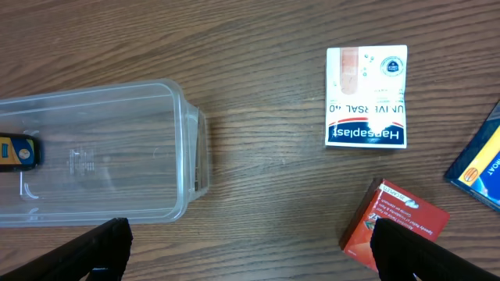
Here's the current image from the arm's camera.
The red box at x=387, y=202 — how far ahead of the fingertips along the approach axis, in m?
0.133
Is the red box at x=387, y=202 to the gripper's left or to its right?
right
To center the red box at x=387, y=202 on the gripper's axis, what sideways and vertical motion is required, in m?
0.140 right and 0.091 down
